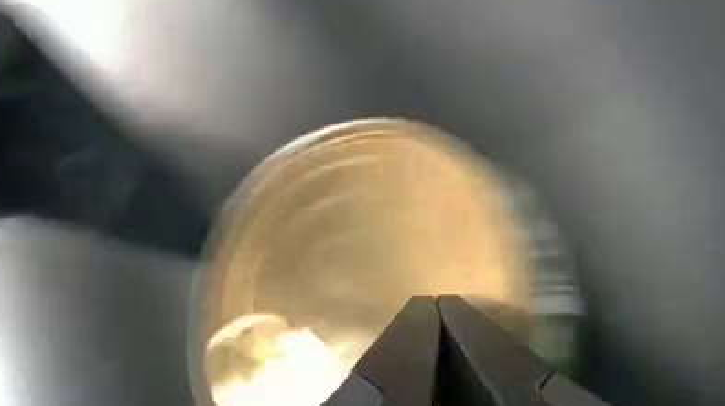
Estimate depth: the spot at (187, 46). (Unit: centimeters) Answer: 24.2 centimeters
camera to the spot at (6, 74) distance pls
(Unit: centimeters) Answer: 14.0 centimeters
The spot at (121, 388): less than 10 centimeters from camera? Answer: No
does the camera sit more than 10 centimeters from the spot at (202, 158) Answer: Yes
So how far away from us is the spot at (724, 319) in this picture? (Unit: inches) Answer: 4.5 inches
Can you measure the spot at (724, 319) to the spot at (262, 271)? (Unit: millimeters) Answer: 103 millimeters
